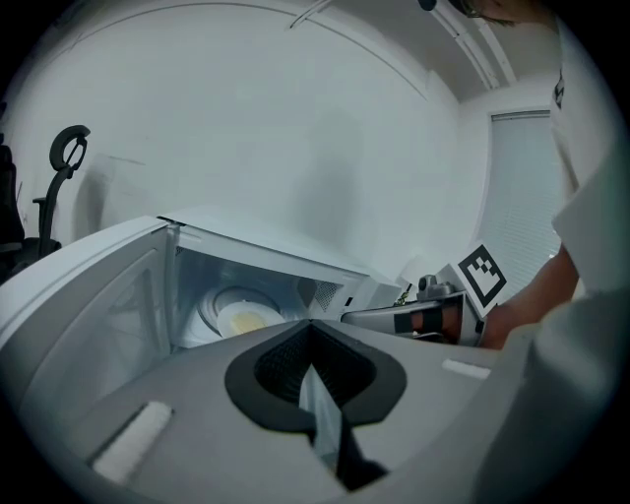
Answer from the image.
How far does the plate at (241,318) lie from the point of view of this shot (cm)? It's roughly 28.3 centimetres from the lens.
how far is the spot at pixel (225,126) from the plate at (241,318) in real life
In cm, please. approx 67.8 centimetres
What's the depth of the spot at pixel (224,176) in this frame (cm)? Estimated at 49.0 centimetres.
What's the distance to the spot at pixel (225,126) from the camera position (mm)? Approximately 429 millimetres.
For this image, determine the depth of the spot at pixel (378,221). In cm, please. Close to 73.5 centimetres.
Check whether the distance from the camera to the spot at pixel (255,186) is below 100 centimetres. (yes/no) Yes
